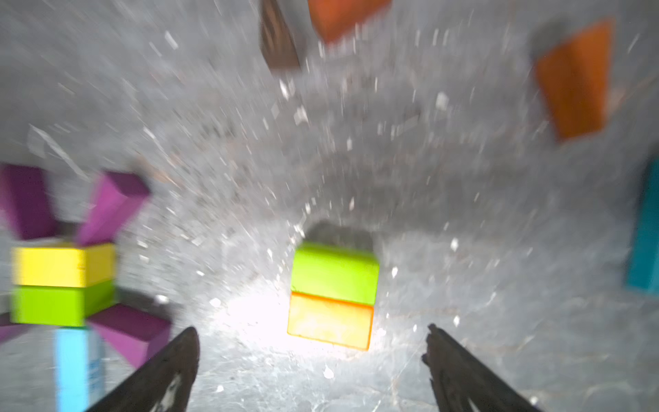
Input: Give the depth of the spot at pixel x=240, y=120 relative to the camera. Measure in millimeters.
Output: Around 198 mm.
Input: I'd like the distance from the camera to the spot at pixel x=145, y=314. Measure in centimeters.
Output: It's 20.7 cm away.
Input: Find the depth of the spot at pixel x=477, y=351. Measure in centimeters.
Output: About 18.2 cm.
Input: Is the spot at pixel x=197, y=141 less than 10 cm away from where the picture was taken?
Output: no
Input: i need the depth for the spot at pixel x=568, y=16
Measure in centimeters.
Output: I'd say 17.1 cm.
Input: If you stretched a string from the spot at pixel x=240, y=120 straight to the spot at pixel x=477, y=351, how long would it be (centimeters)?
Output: They're about 26.0 cm apart.
